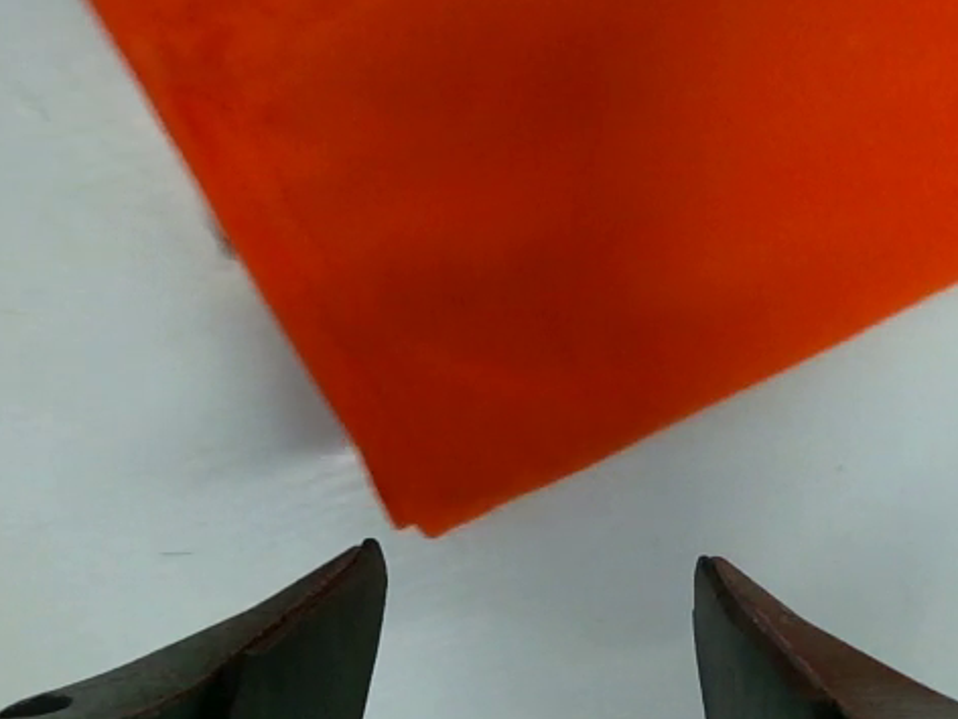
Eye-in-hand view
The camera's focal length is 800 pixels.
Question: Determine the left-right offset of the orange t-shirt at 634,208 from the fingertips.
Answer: 0.019 m to the right or so.

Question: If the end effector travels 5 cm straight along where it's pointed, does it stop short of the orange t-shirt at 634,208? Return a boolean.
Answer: True

